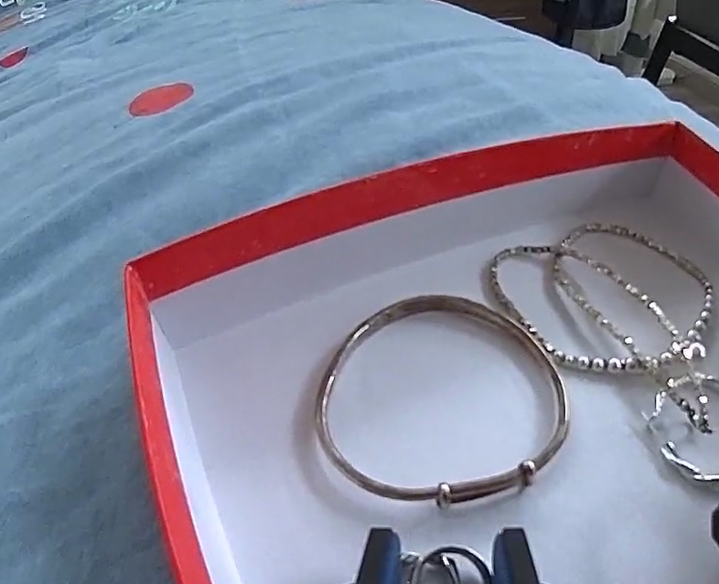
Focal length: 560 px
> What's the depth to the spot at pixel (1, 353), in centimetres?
That's 18.2 cm.
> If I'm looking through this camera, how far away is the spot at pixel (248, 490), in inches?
Maybe 5.5 in.
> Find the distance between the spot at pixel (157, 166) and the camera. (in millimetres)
I'd say 263 mm.
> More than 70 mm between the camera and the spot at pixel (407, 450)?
Yes
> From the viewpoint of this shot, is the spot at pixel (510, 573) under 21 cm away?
Yes
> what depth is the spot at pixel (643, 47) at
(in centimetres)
Roughly 150.8 cm from the viewpoint.
